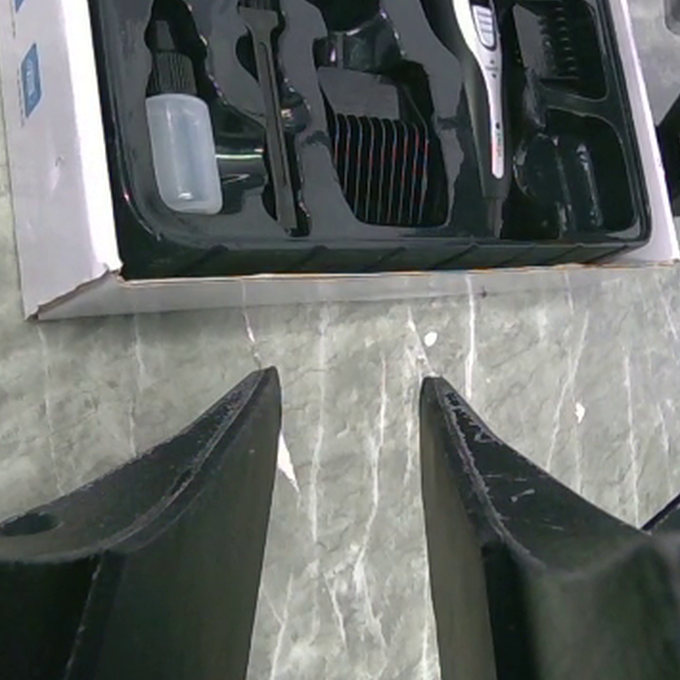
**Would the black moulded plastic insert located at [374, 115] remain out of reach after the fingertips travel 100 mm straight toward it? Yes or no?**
Yes.

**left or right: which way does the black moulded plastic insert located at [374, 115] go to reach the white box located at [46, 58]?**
Left.

